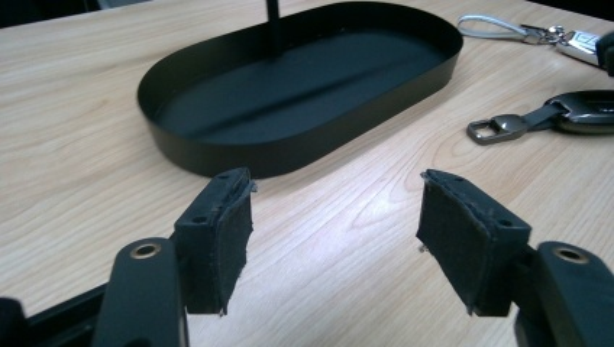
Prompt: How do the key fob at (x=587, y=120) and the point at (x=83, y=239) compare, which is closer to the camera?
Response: the point at (x=83, y=239)

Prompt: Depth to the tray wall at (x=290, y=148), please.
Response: about 19.2 cm

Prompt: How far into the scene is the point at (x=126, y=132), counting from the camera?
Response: about 23.3 cm

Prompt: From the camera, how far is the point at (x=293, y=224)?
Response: about 17.8 cm

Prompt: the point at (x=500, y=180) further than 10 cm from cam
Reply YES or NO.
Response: YES

